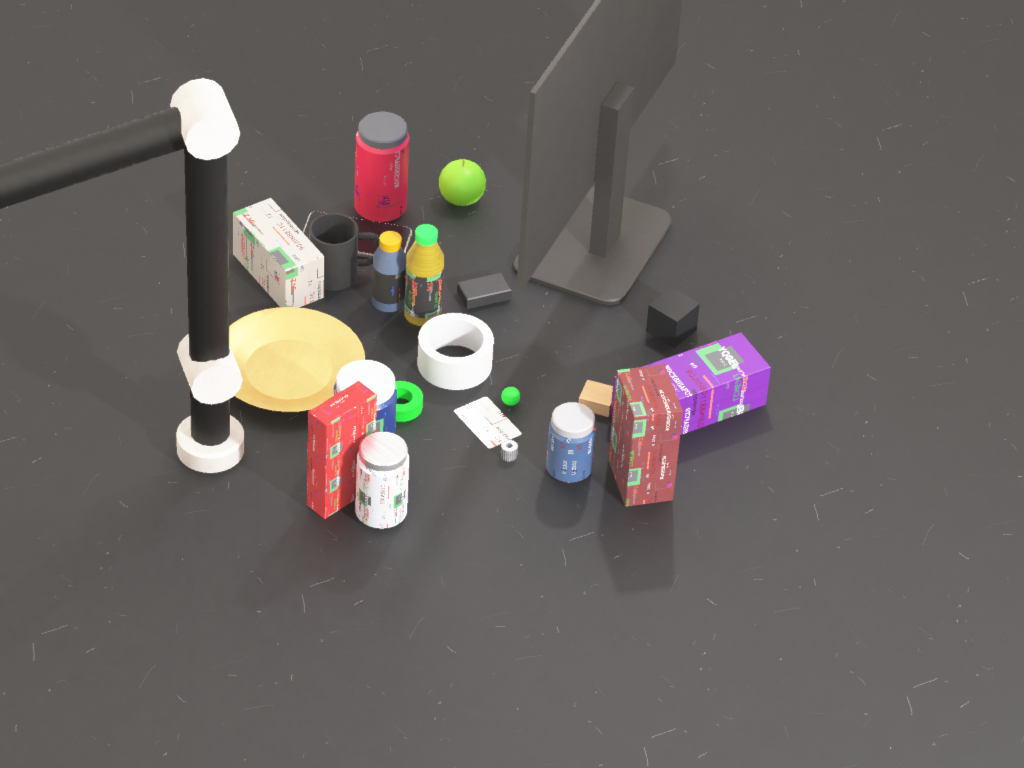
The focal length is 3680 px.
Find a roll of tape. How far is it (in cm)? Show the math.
Pixel: (453, 367)
Endpoints: (418, 351), (492, 351)
Apparent size = 492 - 418 = 74 px
Physical size: about 10.0 cm
Distance = focal length * physical size / apparent size = 3680 * 10.0 / 74 = 497.3 cm
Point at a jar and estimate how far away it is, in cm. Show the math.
Pixel: (571, 442)
Endpoints: (567, 481), (574, 402)
Apparent size = sqrt((574 - 567)^2 + (481 - 402)^2) = 79 px
Physical size: about 10.8 cm
Distance = focal length * physical size / apparent size = 3680 * 10.8 / 79 = 503.1 cm
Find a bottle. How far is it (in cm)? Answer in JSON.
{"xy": [389, 273], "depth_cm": 505.9}
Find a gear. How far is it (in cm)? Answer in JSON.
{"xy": [508, 450], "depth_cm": 489.5}
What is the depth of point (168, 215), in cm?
523.3
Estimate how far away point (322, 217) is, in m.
5.122
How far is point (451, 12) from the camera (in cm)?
560.4
